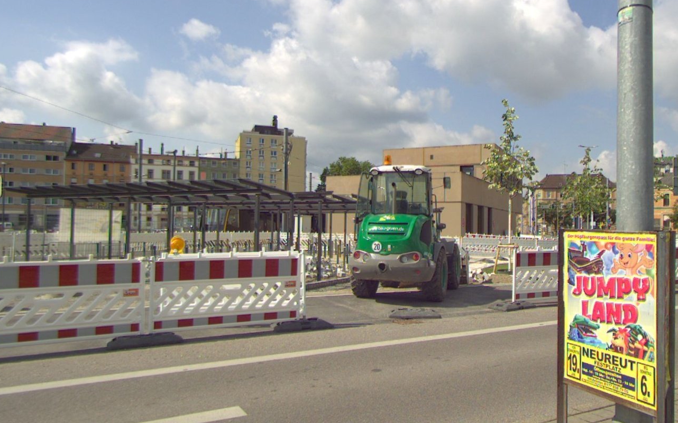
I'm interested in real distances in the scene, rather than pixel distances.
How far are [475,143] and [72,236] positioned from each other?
2827 centimetres

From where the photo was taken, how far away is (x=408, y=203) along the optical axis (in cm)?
1065

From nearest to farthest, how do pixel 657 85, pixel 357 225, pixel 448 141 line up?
pixel 657 85 → pixel 357 225 → pixel 448 141

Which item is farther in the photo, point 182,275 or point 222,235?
point 222,235

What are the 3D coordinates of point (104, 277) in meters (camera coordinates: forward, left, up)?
(6.70, 2.91, -0.80)

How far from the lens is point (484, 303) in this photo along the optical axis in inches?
385

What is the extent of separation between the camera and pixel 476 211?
116 ft

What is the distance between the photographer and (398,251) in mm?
9738

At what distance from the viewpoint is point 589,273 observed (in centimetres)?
283

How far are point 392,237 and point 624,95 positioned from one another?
278 inches

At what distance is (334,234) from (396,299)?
1967cm

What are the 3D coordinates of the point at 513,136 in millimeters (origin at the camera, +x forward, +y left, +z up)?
(18332, -6283, 2588)

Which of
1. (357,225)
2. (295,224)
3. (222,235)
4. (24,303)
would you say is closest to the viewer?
(357,225)

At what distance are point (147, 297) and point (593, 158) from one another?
98.8ft

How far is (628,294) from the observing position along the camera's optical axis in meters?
11.0

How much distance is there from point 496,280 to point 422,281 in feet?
13.1

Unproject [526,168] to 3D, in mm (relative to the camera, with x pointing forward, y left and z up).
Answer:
(17933, -6595, 1444)

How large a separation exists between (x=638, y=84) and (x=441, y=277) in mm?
8262

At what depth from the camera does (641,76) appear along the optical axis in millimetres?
2823

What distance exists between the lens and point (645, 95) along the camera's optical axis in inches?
111

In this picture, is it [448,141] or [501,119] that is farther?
[448,141]

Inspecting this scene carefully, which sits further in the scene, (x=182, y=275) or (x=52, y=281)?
(x=182, y=275)

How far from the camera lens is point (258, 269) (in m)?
7.61
